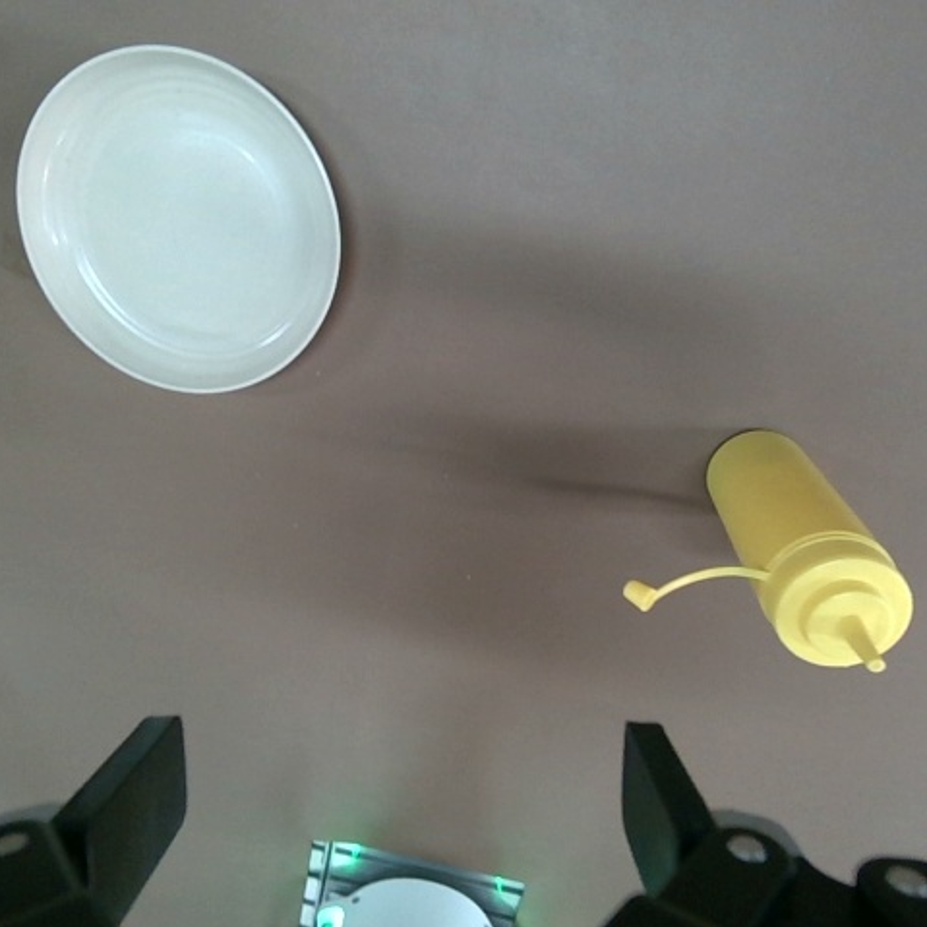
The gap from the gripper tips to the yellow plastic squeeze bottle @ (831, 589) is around 252 millimetres.
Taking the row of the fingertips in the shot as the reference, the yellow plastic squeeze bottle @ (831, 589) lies above it.
